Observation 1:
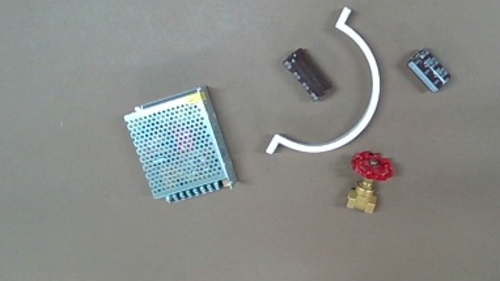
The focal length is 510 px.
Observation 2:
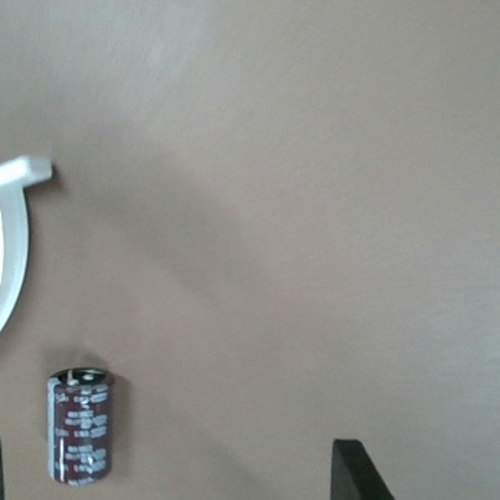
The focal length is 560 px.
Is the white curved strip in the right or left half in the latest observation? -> Left.
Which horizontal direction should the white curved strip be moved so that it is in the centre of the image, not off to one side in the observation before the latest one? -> Left.
